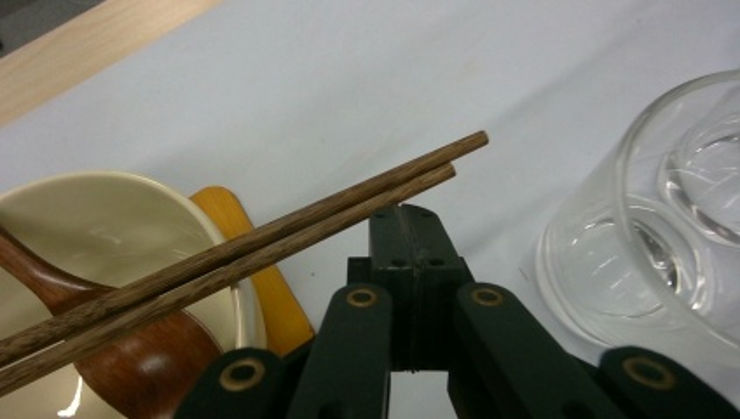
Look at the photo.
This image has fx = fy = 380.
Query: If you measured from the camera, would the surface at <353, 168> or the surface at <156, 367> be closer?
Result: The surface at <156, 367>.
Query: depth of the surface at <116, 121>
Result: 218 millimeters.
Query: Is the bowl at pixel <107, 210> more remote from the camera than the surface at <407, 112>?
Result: No.
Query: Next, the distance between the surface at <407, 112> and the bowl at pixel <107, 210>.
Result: 142 millimeters.
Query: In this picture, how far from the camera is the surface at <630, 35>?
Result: 205 millimeters.
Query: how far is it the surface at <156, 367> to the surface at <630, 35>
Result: 275 millimeters.
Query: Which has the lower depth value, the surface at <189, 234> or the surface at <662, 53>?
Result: The surface at <189, 234>.
